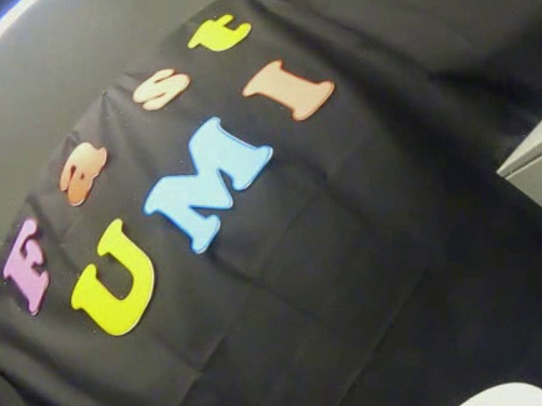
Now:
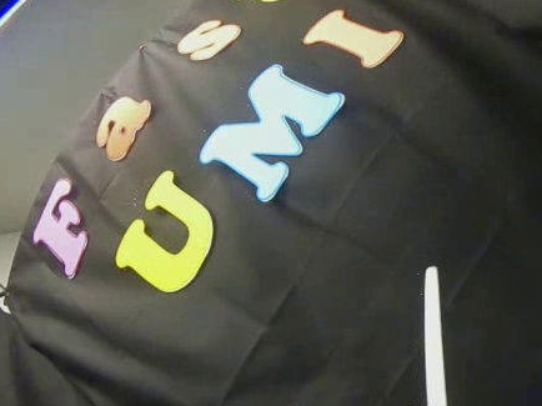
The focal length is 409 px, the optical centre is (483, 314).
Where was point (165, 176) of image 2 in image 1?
[115, 224]
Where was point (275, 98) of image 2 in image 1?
[211, 151]
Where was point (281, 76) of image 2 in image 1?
[218, 129]
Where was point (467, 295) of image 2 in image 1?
[389, 347]
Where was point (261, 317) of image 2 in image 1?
[195, 364]
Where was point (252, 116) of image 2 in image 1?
[191, 169]
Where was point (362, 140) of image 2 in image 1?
[288, 193]
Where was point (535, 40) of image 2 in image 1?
[456, 88]
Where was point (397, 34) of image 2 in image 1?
[328, 84]
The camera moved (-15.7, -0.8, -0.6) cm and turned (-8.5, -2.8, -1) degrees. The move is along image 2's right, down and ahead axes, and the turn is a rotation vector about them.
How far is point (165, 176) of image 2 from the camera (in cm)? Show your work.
In image 1: (115, 224)
Lens distortion: too large to triangulate
Estimated depth ≈ 83.4 cm
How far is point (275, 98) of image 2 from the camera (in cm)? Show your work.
In image 1: (211, 151)
Lens distortion: too large to triangulate
Estimated depth ≈ 87.7 cm
